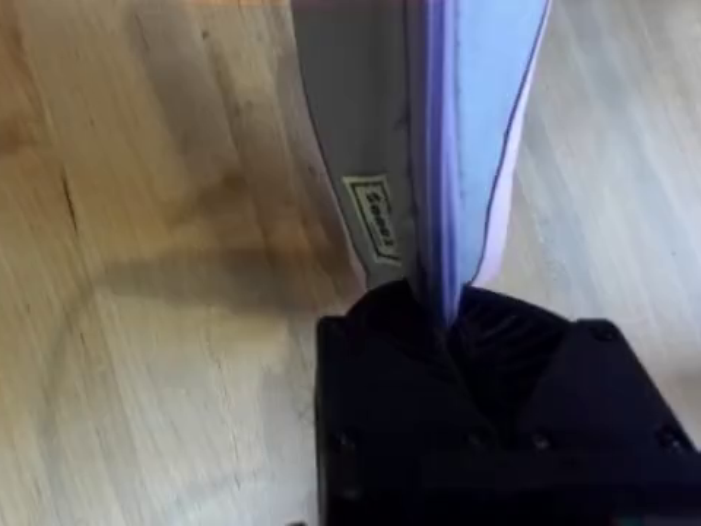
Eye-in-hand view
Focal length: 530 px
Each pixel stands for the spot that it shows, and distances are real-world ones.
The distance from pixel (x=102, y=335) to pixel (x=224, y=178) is 10 cm.
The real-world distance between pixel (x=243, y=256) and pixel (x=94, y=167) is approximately 9 cm.
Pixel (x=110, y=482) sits 26 cm from the camera.
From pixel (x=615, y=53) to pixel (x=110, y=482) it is 35 cm.
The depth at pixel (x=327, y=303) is 27 cm.
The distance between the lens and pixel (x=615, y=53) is 30 cm.
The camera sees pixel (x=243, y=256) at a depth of 27 cm.
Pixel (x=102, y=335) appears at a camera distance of 26 cm.
